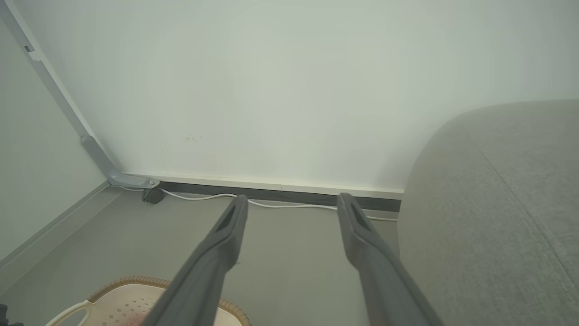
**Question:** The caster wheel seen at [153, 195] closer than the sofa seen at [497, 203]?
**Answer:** no

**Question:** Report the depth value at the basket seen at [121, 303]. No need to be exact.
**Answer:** 370 mm

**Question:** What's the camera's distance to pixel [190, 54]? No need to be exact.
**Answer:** 511 mm

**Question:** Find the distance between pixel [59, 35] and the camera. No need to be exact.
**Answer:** 554 mm

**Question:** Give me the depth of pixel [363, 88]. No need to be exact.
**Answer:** 464 mm

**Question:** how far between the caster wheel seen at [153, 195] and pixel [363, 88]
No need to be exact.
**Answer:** 760 mm

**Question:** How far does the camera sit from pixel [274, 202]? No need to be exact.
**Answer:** 723 mm

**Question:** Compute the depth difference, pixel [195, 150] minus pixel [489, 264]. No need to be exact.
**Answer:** 541 mm

